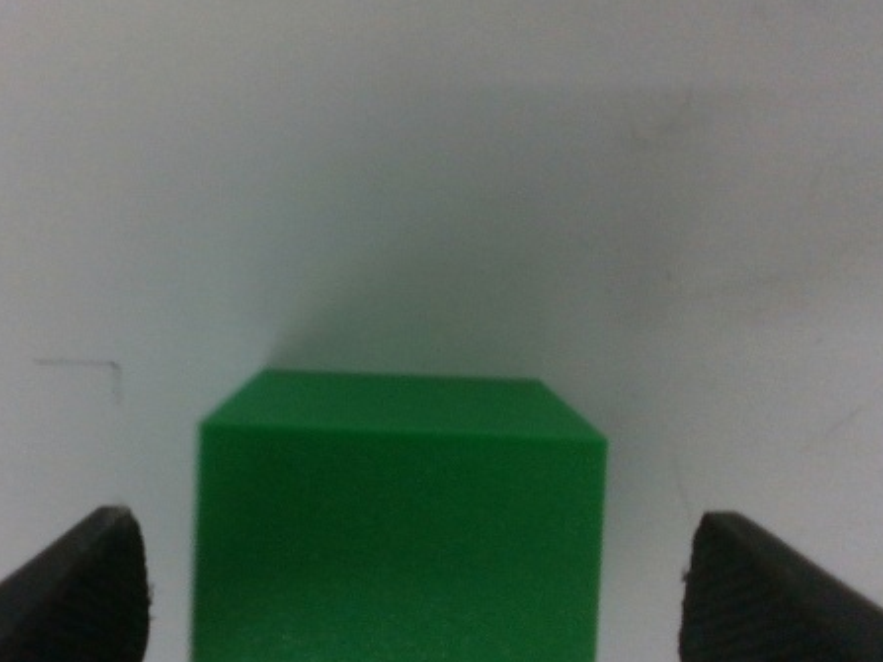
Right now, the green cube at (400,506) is 1.0 cm from the gripper tips.
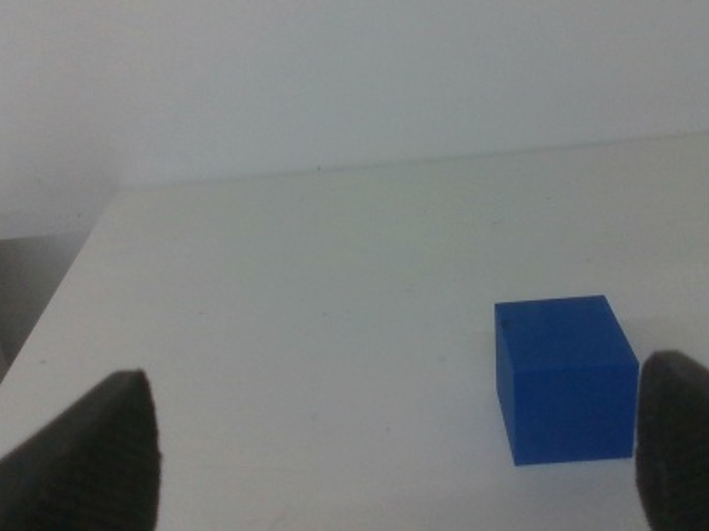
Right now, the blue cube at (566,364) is 22.2 cm from the gripper tips.
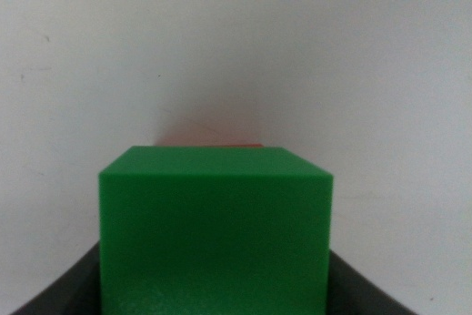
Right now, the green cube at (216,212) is 3.1 cm from the gripper tips.
